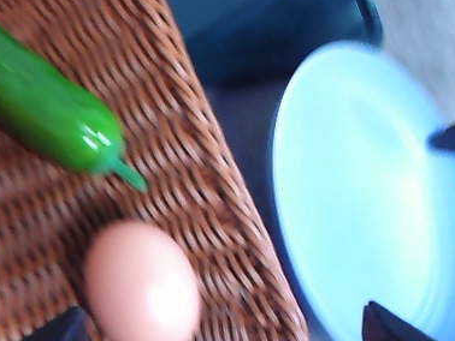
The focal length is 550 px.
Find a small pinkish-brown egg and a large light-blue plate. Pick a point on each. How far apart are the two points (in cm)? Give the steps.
Small pinkish-brown egg: at (142, 295), depth ~ 21.1 cm
Large light-blue plate: at (376, 208), depth ~ 39.8 cm
Gap across the image ~ 14.2 cm
Depth gap = 39.8 - 21.1 = 18.7 cm
Total distance = sqrt(gap across the image**2 + depth gap**2) = sqrt(14.2**2 + 18.7**2) = 23.5 cm
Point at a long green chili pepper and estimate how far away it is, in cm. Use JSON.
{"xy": [33, 102], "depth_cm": 21.2}
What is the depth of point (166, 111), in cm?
23.8
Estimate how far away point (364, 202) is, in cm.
39.1
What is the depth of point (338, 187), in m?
0.377
